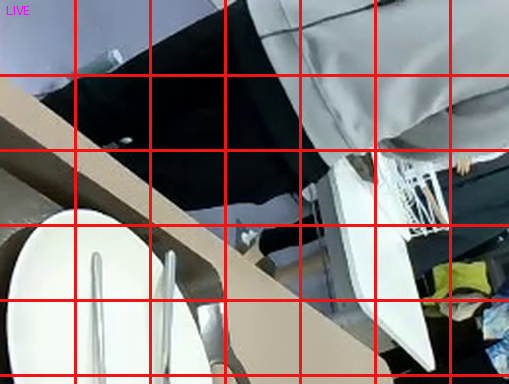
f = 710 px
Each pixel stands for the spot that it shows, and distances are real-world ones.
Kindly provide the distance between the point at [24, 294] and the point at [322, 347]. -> 619 millimetres.
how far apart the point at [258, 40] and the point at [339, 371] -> 533 millimetres.
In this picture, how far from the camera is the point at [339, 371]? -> 1025 millimetres.
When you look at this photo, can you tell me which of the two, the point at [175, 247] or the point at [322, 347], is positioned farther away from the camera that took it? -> The point at [322, 347].
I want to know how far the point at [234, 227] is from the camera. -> 2794 millimetres.
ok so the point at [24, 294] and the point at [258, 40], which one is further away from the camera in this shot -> The point at [258, 40].
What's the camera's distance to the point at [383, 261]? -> 1667 millimetres.
